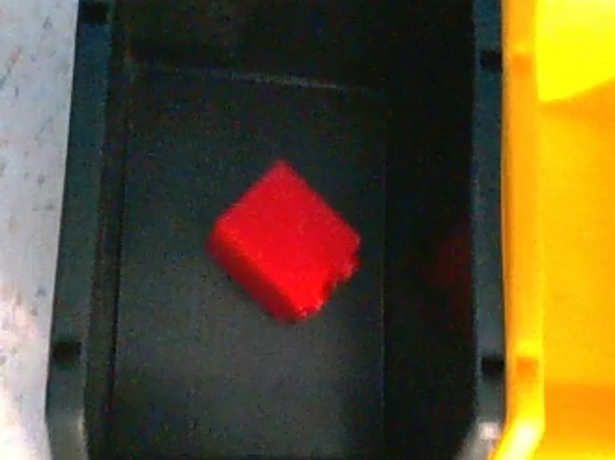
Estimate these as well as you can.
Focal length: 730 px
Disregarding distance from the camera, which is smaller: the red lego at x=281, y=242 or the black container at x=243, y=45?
The red lego
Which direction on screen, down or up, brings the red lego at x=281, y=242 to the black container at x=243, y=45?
Up
